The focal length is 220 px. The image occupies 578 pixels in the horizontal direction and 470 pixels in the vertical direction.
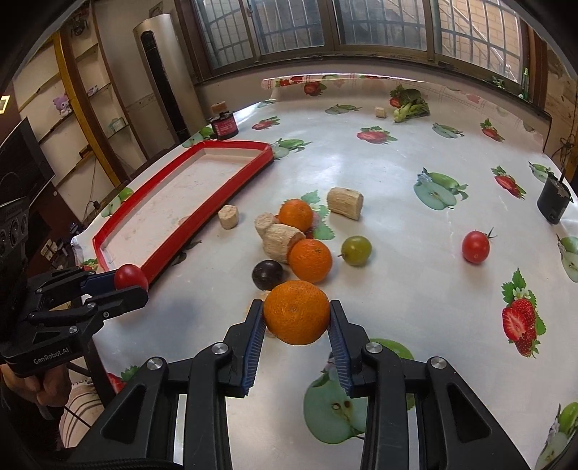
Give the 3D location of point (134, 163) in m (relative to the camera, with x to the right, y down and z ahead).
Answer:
(-1.553, -0.831, 1.633)

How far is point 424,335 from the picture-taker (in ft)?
0.473

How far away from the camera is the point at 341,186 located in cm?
27.0

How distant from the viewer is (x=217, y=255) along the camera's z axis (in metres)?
0.231

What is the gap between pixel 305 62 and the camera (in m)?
1.068

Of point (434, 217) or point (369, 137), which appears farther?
point (369, 137)

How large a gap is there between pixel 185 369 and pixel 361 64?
147.4 cm

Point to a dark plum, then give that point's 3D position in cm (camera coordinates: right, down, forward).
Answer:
(266, 274), at (-2.3, 2.1, 18.0)

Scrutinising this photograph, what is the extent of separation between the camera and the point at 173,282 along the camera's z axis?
21.8 centimetres

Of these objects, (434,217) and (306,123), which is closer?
(434,217)

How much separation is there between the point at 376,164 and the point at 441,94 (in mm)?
393

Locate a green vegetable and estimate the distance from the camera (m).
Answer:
(410, 105), 0.398 m

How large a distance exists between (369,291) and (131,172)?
7.592 feet

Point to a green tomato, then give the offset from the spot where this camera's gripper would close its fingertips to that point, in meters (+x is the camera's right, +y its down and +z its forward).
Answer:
[356, 250], offset (0.051, -0.035, 0.054)

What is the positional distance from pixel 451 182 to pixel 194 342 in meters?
0.363

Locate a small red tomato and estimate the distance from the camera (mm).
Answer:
[476, 246], 157 mm

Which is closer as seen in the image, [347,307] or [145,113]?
[347,307]

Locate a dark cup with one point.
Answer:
(553, 202)

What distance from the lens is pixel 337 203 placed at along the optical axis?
22.6 cm

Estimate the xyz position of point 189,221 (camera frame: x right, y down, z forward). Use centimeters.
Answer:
(-12.2, -3.2, 23.6)

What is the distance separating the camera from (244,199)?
28.7 cm

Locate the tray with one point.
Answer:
(173, 231)

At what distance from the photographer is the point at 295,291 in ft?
0.356
